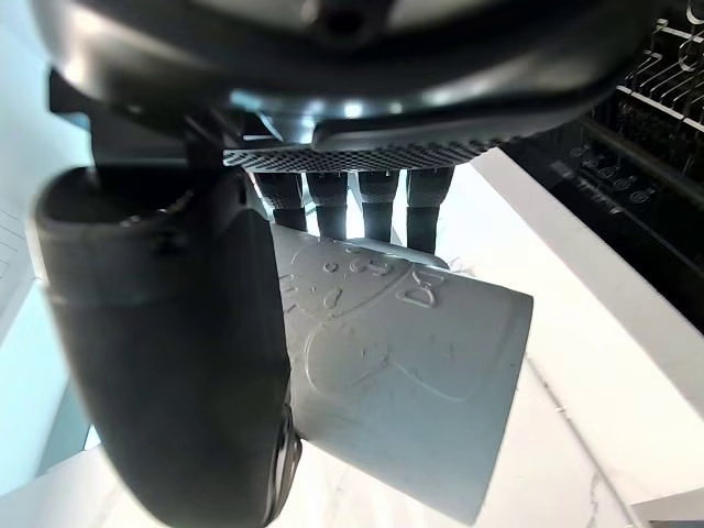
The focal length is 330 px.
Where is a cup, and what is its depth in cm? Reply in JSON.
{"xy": [409, 369], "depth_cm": 8.4}
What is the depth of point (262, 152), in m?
0.066
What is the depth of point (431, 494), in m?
0.074
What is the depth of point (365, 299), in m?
0.096
